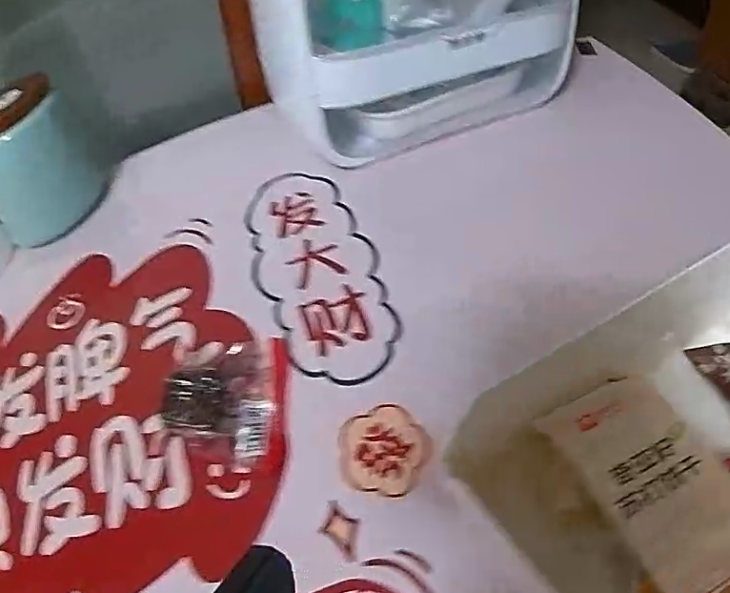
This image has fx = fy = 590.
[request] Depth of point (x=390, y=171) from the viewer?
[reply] Roughly 47.1 cm
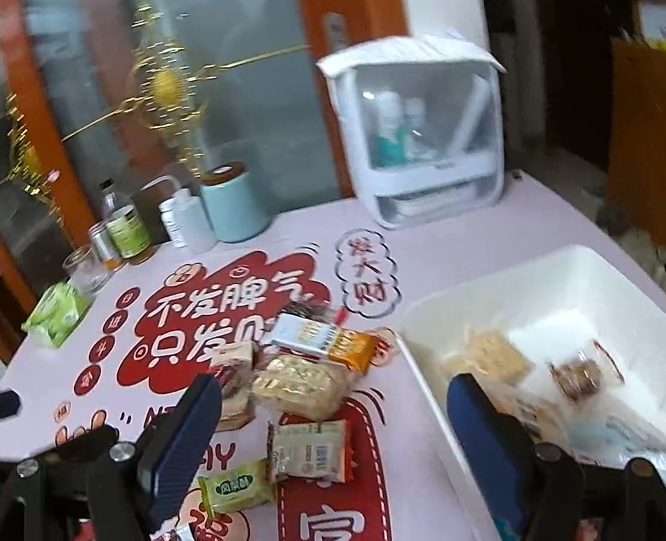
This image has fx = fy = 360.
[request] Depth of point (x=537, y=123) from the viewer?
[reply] Roughly 261.7 cm
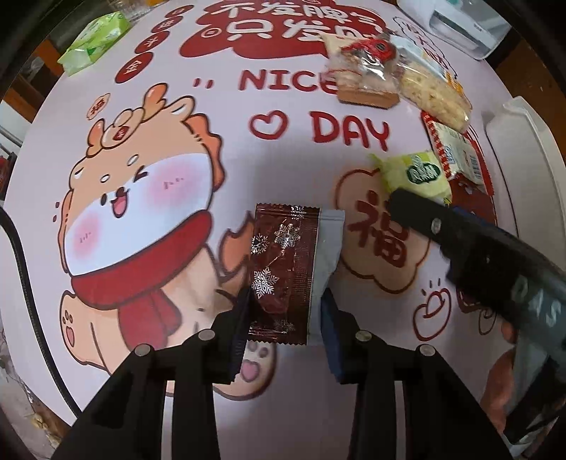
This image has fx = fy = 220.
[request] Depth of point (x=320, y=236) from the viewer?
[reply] Roughly 10.8 cm
